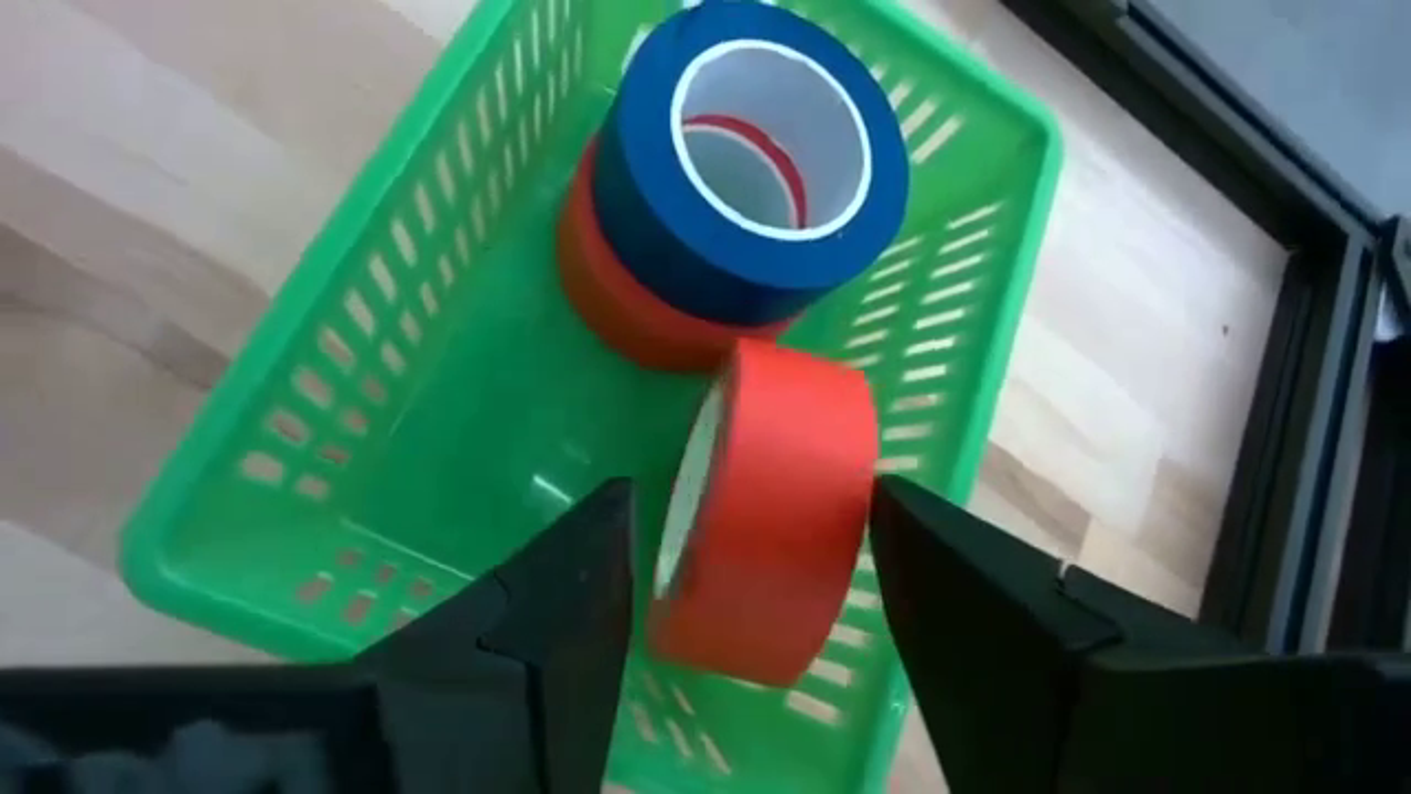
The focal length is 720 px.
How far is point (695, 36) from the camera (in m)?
0.138
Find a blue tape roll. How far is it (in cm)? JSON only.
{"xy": [759, 153], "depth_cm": 14.9}
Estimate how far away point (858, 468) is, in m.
0.107
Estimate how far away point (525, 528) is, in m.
0.159
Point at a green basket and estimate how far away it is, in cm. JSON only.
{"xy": [331, 477], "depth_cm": 13.6}
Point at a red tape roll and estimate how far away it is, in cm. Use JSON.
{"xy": [770, 519], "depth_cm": 10.5}
